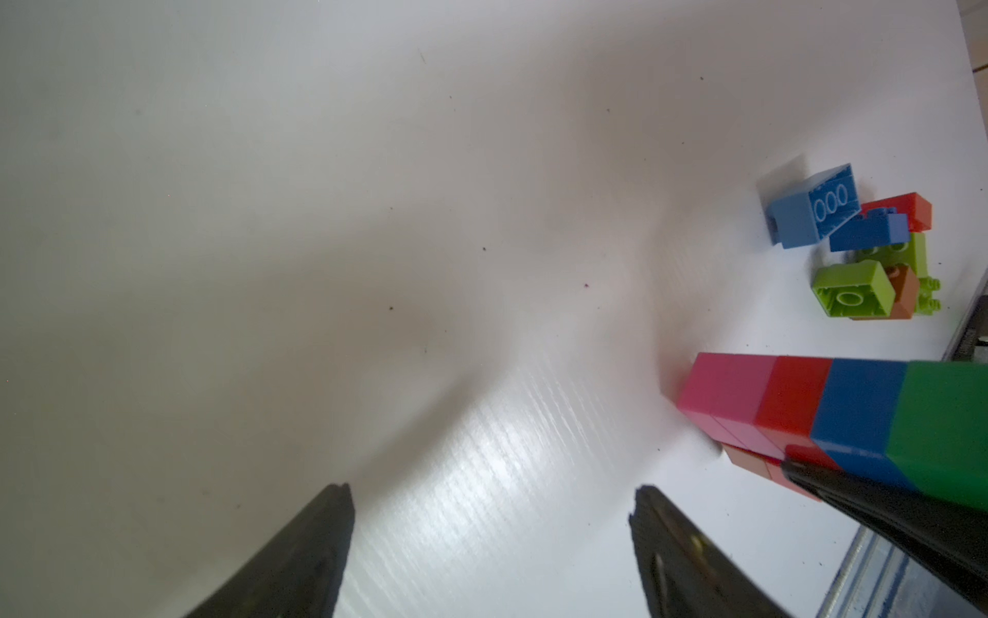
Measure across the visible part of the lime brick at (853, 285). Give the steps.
True size ≈ 3.6 cm
Edges: (853, 263), (854, 317)
Size in pixels = √((854 − 853)² + (317 − 263)²) = 54 px
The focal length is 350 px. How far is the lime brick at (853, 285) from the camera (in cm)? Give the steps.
Distance = focal length × true size ÷ size in pixels = 350 × 3.6 ÷ 54 = 23.3 cm
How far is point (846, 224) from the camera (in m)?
0.249
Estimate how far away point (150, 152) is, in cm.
10.0
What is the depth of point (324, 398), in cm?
11.7
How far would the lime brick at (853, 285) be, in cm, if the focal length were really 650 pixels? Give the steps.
Distance = focal length × true size ÷ size in pixels = 650 × 3.6 ÷ 54 = 43.3 cm
